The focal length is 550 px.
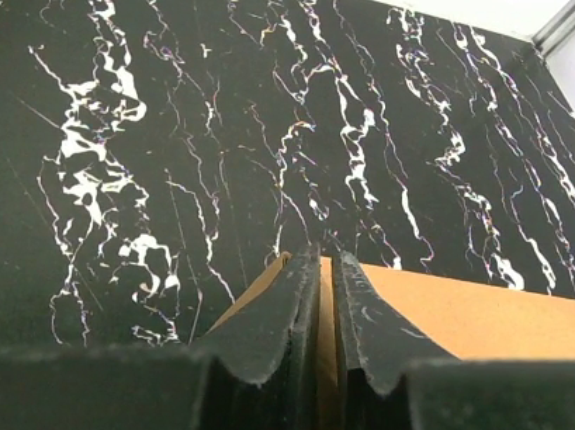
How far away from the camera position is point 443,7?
677 millimetres

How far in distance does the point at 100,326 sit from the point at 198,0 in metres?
0.314

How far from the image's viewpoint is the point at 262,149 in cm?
43.4

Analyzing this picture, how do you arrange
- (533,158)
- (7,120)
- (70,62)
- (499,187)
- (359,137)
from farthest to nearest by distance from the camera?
(533,158), (499,187), (359,137), (70,62), (7,120)

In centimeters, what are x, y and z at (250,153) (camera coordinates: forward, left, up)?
(42.7, 2.8, 4.8)

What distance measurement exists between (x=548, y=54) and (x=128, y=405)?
0.900 metres

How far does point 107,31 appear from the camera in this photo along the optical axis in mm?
432

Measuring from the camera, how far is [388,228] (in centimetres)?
44.6

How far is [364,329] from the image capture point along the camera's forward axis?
0.091 metres

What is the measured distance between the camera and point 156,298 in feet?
1.108

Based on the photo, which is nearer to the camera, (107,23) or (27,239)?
(27,239)

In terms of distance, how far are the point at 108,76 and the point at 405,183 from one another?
258mm

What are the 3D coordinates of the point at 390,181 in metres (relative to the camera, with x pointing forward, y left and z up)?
(0.475, -0.090, 0.029)

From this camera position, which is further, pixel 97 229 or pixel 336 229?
pixel 336 229

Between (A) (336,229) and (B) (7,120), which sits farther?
(A) (336,229)

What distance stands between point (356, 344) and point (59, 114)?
34.5 centimetres

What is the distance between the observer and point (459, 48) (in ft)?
2.135

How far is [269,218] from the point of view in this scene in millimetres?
402

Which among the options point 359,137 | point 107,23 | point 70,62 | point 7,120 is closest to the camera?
point 7,120

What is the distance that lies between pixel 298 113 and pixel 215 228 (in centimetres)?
14.7

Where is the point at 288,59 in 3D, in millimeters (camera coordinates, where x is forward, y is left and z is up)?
(505, -2, 144)

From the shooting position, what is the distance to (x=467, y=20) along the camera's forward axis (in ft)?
2.284

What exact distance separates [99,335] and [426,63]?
45.5 cm
